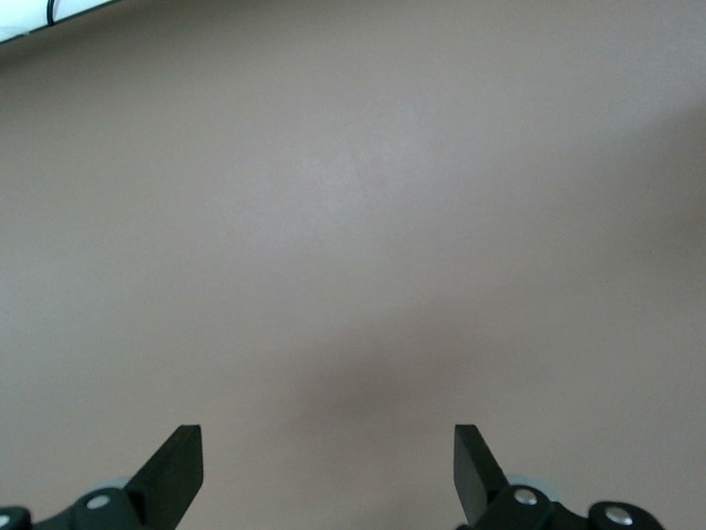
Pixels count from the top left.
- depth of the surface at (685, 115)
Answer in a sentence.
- I'd estimate 52.7 centimeters.
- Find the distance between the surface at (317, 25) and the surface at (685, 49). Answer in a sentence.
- My estimate is 45.4 centimeters.
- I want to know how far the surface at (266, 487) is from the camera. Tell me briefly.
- 57.4 centimeters from the camera.
